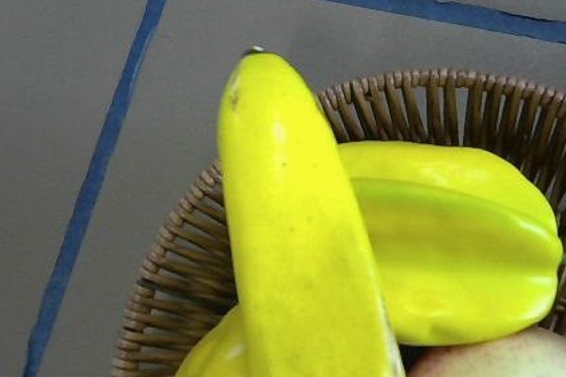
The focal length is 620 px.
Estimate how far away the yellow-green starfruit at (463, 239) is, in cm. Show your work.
Physical span ≈ 6.4 cm
Edges: (436, 146), (492, 338)
Apparent span = sqrt((492 - 436)^2 + (338 - 146)^2) = 200 px
Distance from the camera = focal length * physical span / apparent span = 620 * 6.4 / 200 = 19.8 cm
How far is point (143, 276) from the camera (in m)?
0.23
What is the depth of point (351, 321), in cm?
14.9
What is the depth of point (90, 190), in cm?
29.3
